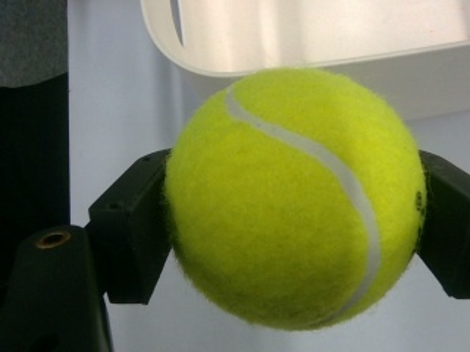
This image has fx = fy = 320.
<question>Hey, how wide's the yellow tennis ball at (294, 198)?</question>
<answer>The yellow tennis ball at (294, 198) is approximately 6.5 cm in width.</answer>
